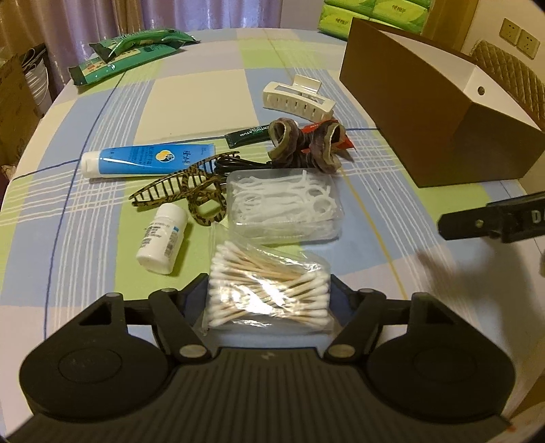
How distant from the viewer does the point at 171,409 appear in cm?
3.9

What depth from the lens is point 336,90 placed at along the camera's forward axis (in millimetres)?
348

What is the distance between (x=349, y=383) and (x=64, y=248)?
0.780 ft

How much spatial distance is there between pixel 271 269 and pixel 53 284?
0.186 m

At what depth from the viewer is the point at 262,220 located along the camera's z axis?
183 mm

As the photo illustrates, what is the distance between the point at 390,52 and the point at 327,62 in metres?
0.213

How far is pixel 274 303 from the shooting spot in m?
0.131

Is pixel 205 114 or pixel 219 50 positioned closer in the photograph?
pixel 205 114

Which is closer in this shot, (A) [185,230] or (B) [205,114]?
(A) [185,230]

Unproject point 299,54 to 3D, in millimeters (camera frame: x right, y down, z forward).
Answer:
(62, -319, 423)

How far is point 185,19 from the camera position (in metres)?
1.029

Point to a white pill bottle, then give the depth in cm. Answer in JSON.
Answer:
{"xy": [163, 238], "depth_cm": 16.2}

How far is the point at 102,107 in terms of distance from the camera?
0.290 m

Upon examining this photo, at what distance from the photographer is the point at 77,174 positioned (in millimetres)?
221

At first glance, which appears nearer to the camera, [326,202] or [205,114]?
[326,202]

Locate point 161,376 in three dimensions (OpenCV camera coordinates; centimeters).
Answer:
(-2.5, 3.8, 4.8)

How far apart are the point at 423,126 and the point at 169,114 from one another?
0.295 metres

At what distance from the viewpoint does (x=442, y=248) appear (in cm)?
20.3

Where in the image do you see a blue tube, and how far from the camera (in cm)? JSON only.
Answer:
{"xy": [146, 159], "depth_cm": 22.0}

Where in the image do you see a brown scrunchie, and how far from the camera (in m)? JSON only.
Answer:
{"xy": [302, 143], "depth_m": 0.191}
